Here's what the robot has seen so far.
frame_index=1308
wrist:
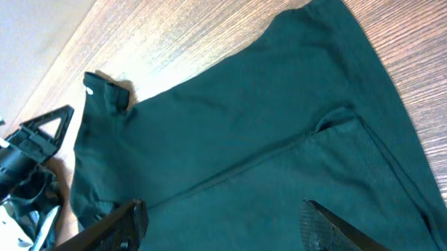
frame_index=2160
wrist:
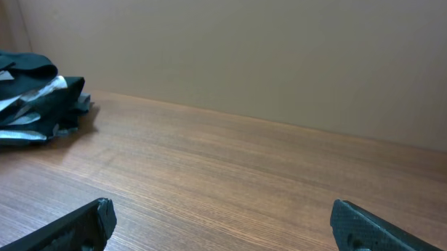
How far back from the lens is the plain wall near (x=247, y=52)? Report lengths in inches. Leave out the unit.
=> 22.7
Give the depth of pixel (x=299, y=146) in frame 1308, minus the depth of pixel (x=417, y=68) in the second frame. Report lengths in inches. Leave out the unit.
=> -8.1
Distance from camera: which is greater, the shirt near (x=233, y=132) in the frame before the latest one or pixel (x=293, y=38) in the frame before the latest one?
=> shirt near (x=233, y=132) in the frame before the latest one
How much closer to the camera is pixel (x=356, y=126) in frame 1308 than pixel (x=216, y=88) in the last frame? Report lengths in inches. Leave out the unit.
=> 16.5
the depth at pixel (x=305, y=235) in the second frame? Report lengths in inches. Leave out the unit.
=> 12.0
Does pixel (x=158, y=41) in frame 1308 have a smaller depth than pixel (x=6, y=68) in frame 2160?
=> Yes.
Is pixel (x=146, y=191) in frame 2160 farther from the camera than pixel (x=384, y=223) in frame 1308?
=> Yes.
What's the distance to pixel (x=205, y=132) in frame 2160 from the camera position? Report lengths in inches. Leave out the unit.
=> 21.9
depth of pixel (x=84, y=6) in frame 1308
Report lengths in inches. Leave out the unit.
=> 18.5
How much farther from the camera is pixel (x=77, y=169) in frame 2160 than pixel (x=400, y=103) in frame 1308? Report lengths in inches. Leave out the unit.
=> 8.0
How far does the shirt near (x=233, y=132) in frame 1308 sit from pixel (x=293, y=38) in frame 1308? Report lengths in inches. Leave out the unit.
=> 5.2
